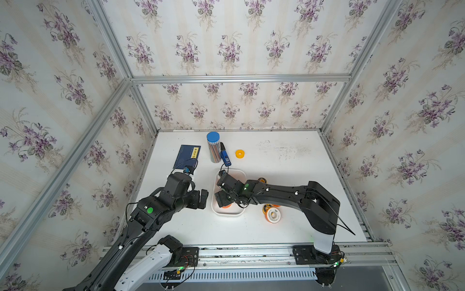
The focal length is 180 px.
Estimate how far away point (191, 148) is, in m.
1.12
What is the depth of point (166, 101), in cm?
109.2
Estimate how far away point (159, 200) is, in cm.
51.2
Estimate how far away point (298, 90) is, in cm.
106.1
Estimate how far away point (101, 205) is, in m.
0.77
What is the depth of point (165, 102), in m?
1.10
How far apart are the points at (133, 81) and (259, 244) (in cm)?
103.6
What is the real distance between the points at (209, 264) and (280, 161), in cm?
65.5
